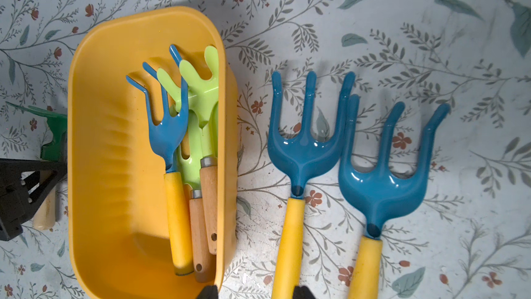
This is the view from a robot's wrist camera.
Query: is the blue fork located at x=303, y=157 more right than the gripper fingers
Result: Yes.
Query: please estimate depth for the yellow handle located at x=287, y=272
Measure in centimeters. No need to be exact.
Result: 20 centimeters.
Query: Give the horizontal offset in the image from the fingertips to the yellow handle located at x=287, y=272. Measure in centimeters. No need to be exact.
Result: Right 3 centimeters.
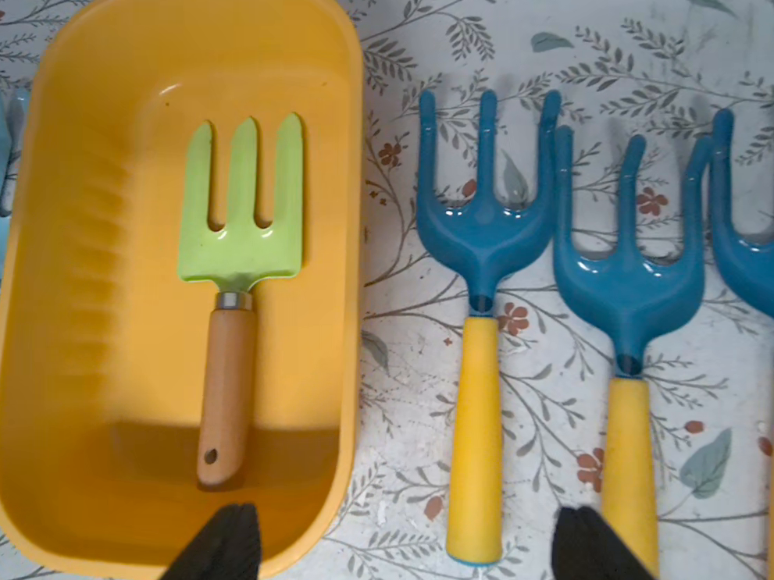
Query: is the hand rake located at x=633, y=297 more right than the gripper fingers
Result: Yes.
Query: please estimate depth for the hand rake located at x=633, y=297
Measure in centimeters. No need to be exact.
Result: 26 centimeters.
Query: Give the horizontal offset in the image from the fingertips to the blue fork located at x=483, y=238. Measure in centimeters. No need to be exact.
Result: Right 3 centimeters.
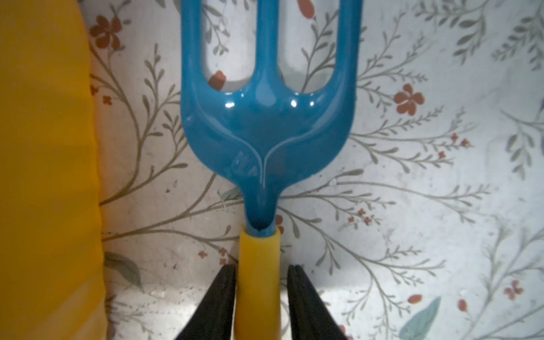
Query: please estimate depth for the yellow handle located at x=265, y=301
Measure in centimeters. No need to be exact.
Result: 8 centimeters.
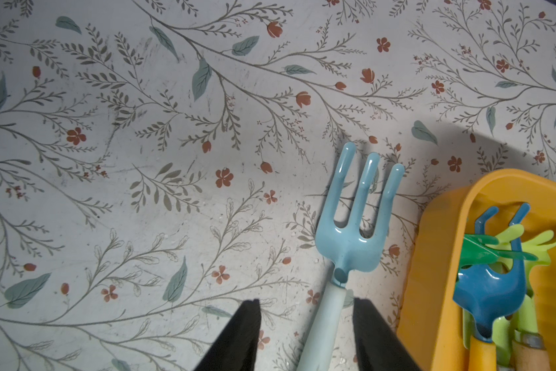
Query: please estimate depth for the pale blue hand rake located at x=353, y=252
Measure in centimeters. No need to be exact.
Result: 20 centimeters.
